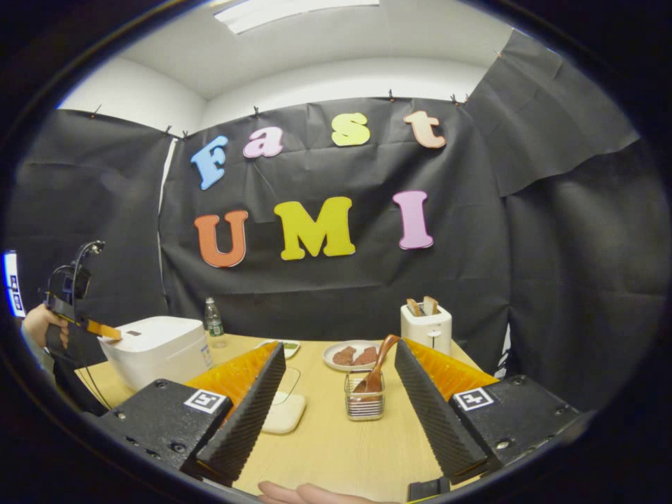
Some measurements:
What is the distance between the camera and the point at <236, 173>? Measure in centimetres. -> 106.2 centimeters
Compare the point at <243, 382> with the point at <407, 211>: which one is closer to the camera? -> the point at <243, 382>
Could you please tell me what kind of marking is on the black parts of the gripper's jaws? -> Each one has a small square black-and-white marker on it.
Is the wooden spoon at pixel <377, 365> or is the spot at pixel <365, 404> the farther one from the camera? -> the wooden spoon
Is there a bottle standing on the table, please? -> Yes, there is a bottle standing towards the back of the table.
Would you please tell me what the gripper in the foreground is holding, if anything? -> The gripper doesn't appear to be holding anything, as its jaws are open.
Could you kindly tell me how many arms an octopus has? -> An octopus has eight arms.
